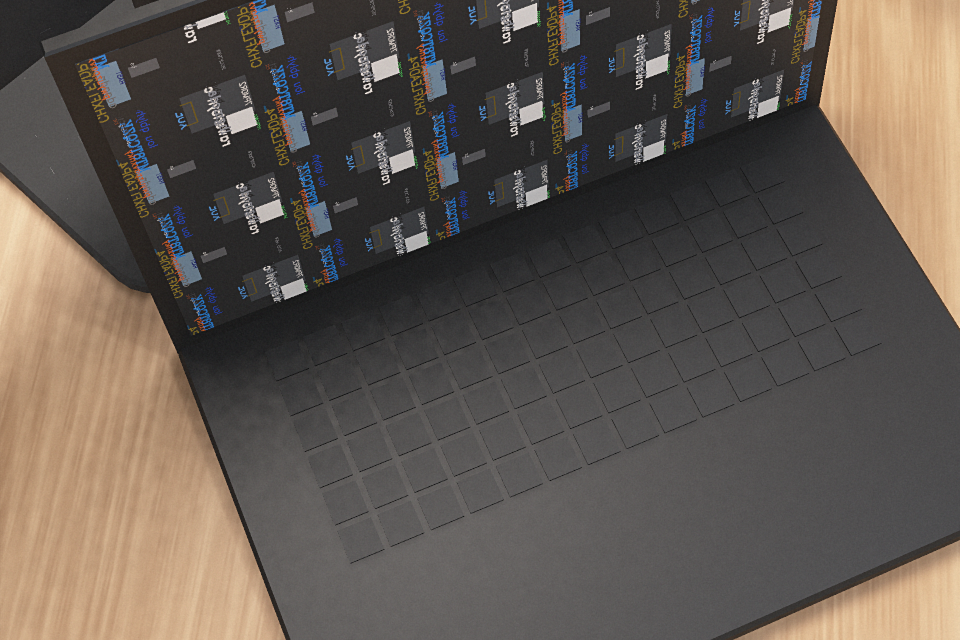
Looking at this photo, what's the depth of the laptop at pixel (528, 308)? Answer in metres.
0.744 m
Looking at this photo, what's the depth of the spot at (665, 146)? Answer in metres.
0.766 m
Looking at this photo, what's the depth of the spot at (813, 271)? Answer in metres.
0.748 m
Looking at this photo, what's the depth of the spot at (342, 401)? Answer in metres.
0.725 m
Looking at this photo, what's the depth of the spot at (246, 191)? Answer in metres.
0.668 m
